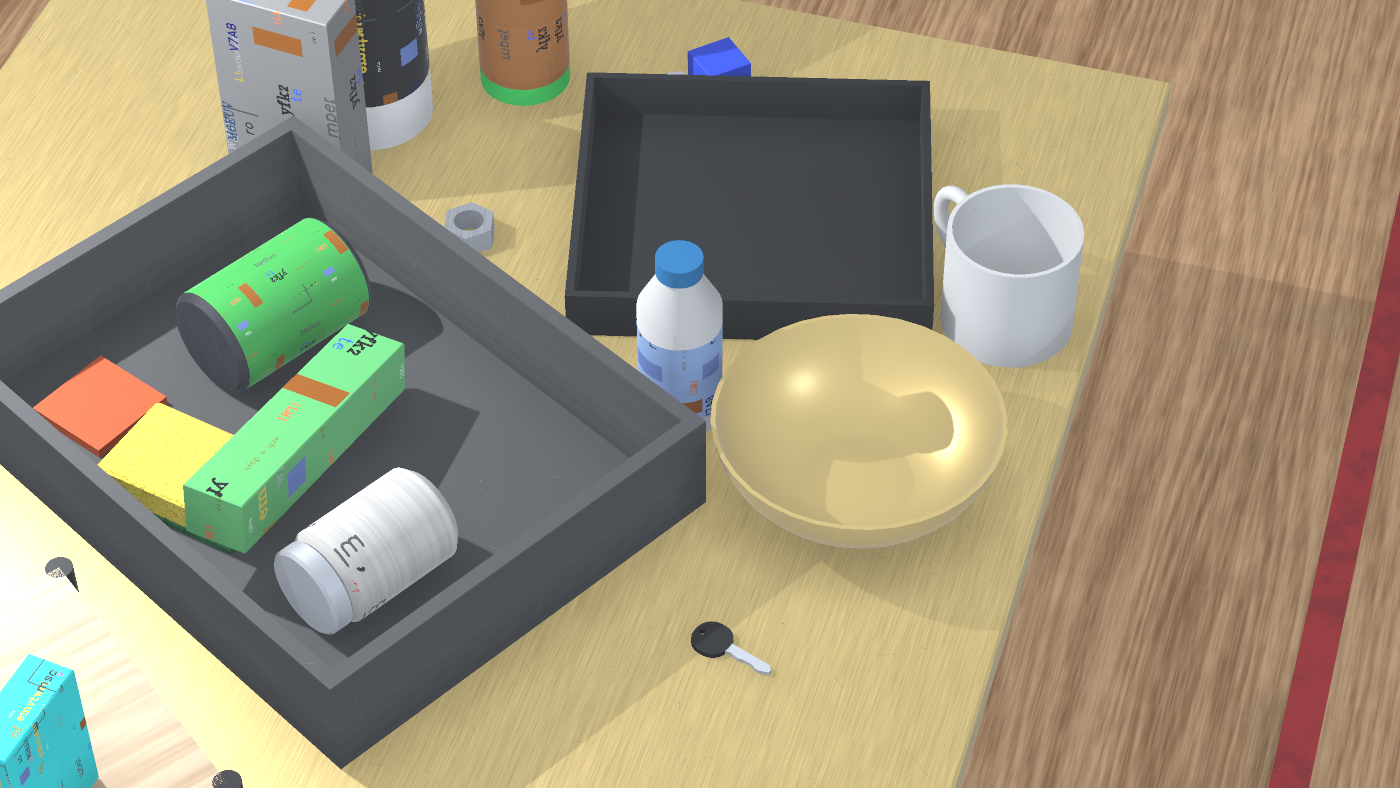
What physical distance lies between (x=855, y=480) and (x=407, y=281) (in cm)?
34.4

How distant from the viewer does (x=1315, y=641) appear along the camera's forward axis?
1.67m

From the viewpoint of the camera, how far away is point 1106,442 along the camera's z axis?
2887 mm

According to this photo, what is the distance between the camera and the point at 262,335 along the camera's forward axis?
1.97 metres

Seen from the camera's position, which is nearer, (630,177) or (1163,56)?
(630,177)

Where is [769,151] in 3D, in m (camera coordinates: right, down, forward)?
(0.049, -0.171, 2.178)

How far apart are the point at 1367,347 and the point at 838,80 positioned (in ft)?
1.66

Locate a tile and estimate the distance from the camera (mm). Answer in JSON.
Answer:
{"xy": [99, 405], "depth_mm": 1997}

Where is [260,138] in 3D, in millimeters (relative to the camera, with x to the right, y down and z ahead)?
(-297, -172, 2080)

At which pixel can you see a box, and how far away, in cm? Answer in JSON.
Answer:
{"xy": [294, 438], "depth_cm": 189.1}

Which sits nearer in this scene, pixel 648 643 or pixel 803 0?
pixel 648 643

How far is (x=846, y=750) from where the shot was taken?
181.6 centimetres

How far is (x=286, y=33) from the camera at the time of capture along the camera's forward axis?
2045mm

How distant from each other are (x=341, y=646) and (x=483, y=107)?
50.4cm

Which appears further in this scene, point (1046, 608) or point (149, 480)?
point (1046, 608)

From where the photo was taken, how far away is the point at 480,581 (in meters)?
1.81

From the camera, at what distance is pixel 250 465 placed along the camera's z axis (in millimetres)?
1869

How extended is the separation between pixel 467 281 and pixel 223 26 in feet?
0.81

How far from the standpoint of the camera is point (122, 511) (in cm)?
185.2
